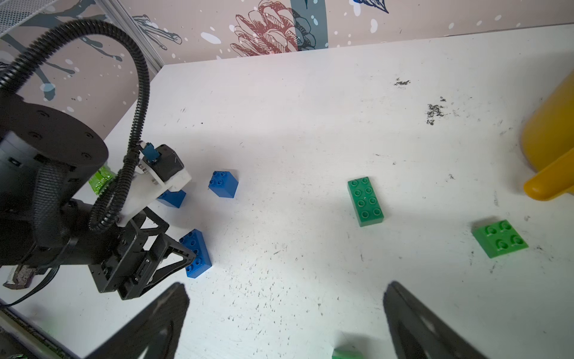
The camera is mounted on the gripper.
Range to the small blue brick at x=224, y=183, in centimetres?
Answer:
34.9 centimetres
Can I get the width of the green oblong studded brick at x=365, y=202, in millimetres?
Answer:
33 millimetres
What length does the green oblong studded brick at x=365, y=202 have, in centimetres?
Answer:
6.6 centimetres
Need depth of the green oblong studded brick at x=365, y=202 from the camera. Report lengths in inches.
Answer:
11.4 inches
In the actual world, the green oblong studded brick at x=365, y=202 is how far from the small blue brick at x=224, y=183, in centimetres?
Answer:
23.0 centimetres
